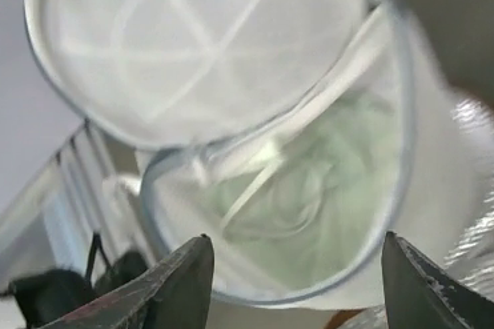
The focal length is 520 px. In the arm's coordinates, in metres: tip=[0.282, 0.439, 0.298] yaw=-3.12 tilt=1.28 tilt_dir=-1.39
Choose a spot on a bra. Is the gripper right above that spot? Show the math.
Bra: at (304, 180)
Spot straight below the gripper: (481, 325)
Offset right in the image ≈ -0.079 m
Offset up in the image ≈ 0.085 m
Image right, in the arm's axes = (cos(yaw), sin(yaw)) = (cos(-3.12), sin(-3.12)) = (-1.000, -0.022)
Image up, in the arm's axes = (-sin(yaw), cos(yaw)) = (0.022, -1.000)
Move = offset right × image right + offset up × image up = -0.079 × (-1.000, -0.022) + 0.085 × (0.022, -1.000) = (0.081, -0.083) m
New position = tip + move = (0.282, 0.439) + (0.081, -0.083) = (0.363, 0.356) m
Length of the move = √(0.081² + (-0.083)²) = 0.116 m
Lined up (within 0.02 m)? 0.116 ≥ 0.02, so no
